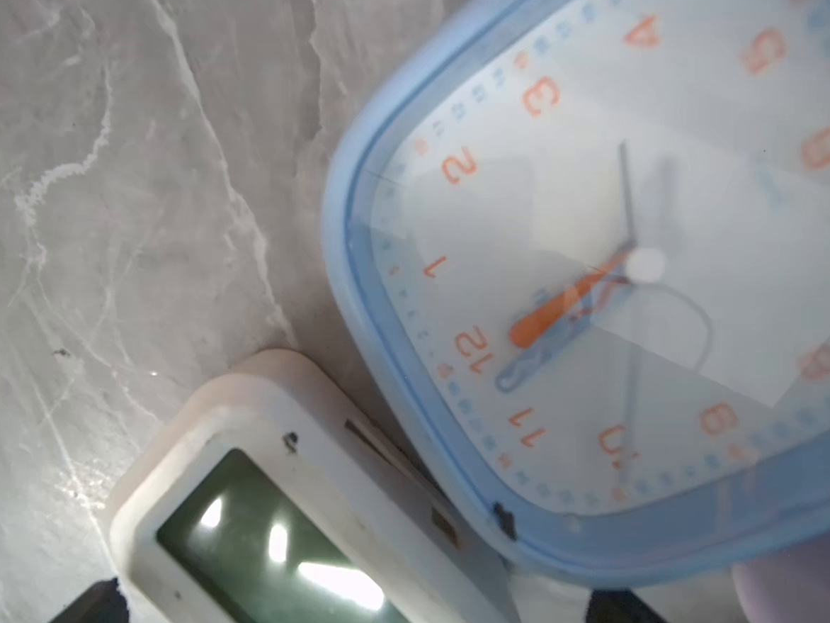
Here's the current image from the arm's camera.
### Which gripper side, right or left, should face away from the blue square clock near (683, 252) for a sideways push, as the camera sees it?
Left

### If this photo were flipped left-to-right, would the blue square clock near (683, 252) appear to the left or right of the white digital alarm clock near (315, 578)?
Left

### Which is safer from a crop that removes the bottom part of the photo, the blue square clock near (683, 252) or the white digital alarm clock near (315, 578)?
The blue square clock

